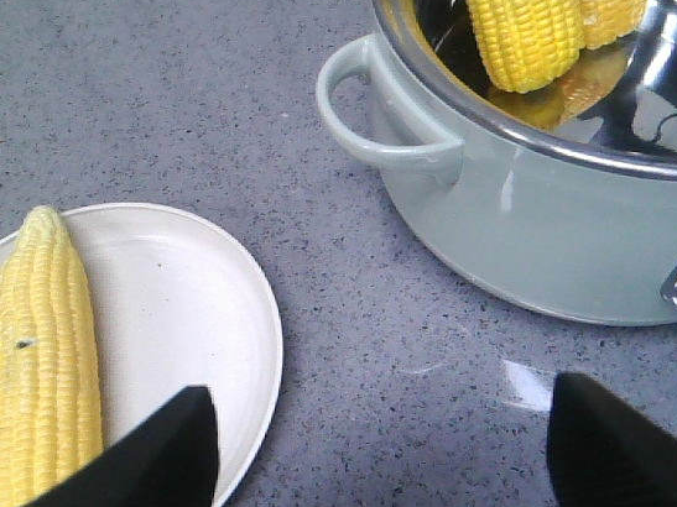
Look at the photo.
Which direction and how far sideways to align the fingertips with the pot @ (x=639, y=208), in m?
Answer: right 0.093
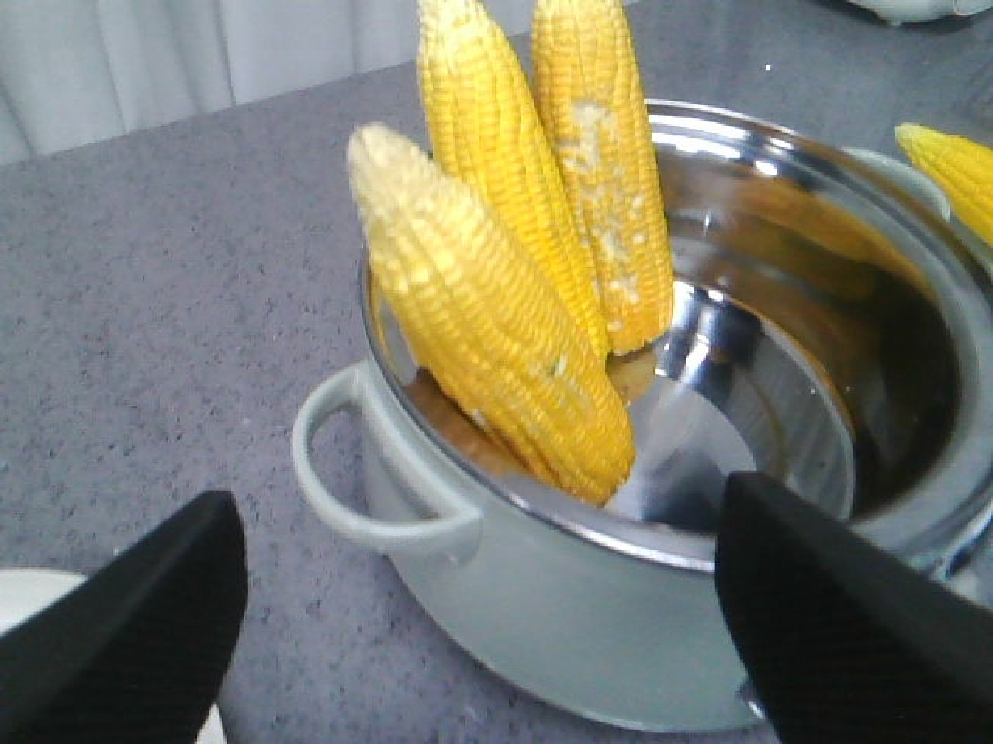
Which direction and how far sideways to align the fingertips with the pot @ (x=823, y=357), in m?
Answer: right 0.163
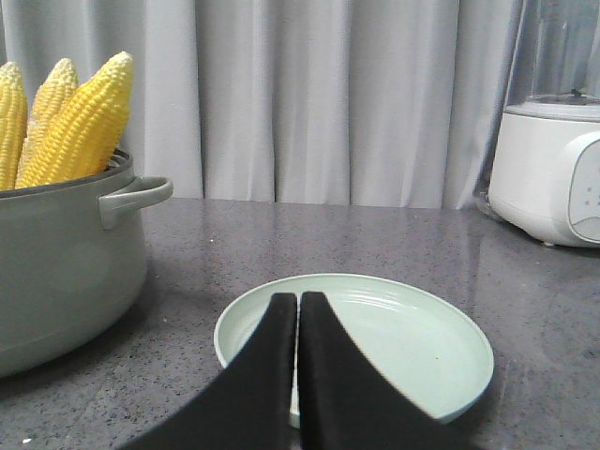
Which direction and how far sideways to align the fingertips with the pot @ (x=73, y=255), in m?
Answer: left 0.150
